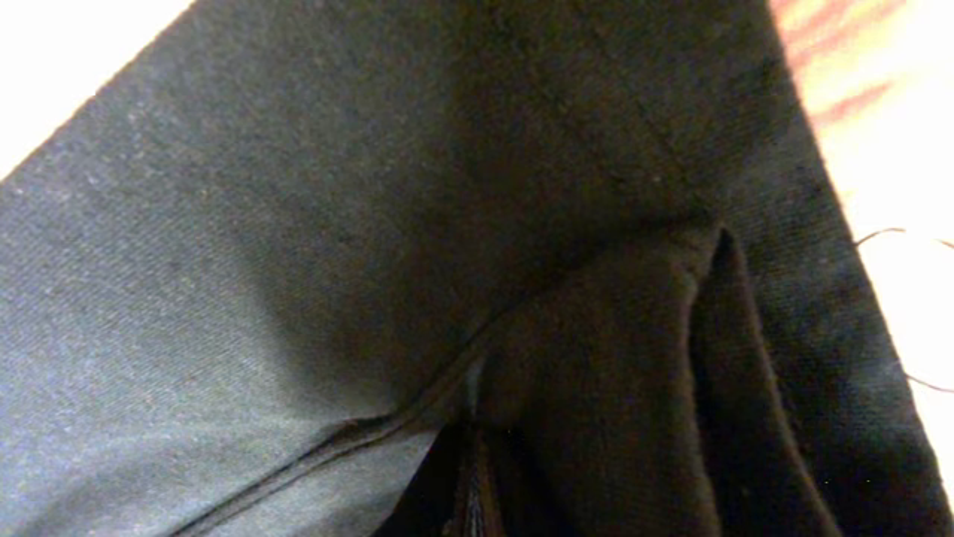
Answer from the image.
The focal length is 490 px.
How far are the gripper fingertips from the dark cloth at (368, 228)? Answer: Roughly 4.7cm.
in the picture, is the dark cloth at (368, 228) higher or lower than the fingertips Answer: Higher.
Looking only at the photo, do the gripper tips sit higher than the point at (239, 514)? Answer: Yes.
